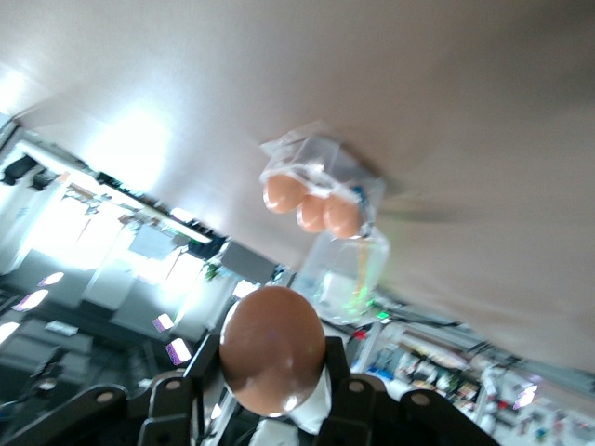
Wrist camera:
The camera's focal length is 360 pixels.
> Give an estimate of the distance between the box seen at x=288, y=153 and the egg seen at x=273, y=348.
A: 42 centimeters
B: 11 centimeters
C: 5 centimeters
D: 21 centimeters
D
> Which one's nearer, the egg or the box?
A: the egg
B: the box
A
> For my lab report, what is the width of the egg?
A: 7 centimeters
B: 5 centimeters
B
